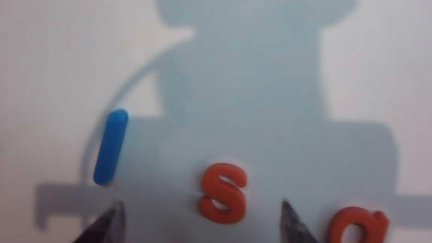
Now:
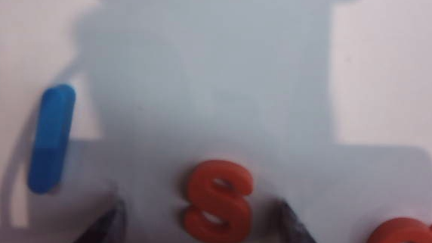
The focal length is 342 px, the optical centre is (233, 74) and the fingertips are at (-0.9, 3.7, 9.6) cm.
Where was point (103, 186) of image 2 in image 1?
[143, 182]
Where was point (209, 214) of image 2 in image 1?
[217, 202]
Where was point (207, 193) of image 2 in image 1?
[215, 186]
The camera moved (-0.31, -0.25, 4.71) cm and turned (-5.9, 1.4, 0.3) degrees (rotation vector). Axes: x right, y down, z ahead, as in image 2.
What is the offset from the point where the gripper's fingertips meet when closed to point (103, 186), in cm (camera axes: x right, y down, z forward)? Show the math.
Same point in image 1: (143, 182)
Lens distortion: small
Without the rotation = (143, 182) rotated by (5.9, -1.4, -0.3) degrees = (137, 145)
Disparity in y = 145 − 186 = -41 px
Pixels from centre = 145 − 74 = 71 px
Depth = (focal length × move down − pixels from centre × move ahead) / disparity = (342 × (-0.25) − 71 × 4.71) / (-41) = (-85.5 − 334.41) / (-41) = -419.91 / (-41) = 10.2 cm
Right of the camera = (x − centre x) × depth / focal length = (103 − 233) × 10.2 / 342 = -3.9 cm
Down from the camera = (y − centre y) × depth / focal length = (186 − 74) × 10.2 / 342 = 3.3 cm
From the fingertips = (right, down, depth) − fingertips = (-3.9, 3.3, 10.2) − (-0.9, 3.7, 9.6) = (-3.0, -0.4, 0.6) cm
If I closed now, would that point be between the fingertips? maybe
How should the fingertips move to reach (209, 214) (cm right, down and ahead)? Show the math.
Same point in image 1: (217, 202)
Lens distortion: small
Without the rotation = (217, 202) rotated by (5.9, -1.4, -0.3) degrees = (210, 163)
Disparity in y = 163 − 214 = -51 px
Pixels from centre = 163 − 74 = 89 px
Depth = (focal length × move down − pixels from centre × move ahead) / disparity = (342 × (-0.25) − 89 × 4.71) / (-51) = (-85.5 − 419.19) / (-51) = -504.69 / (-51) = 9.9 cm
Right of the camera = (x − centre x) × depth / focal length = (209 − 233) × 9.9 / 342 = -0.7 cm
Down from the camera = (y − centre y) × depth / focal length = (214 − 74) × 9.9 / 342 = 4.1 cm
From the fingertips = (right, down, depth) − fingertips = (-0.7, 4.1, 9.9) − (-0.9, 3.7, 9.6) = (0.2, 0.4, 0.3) cm
If I closed now, would that point be between the fingertips? yes
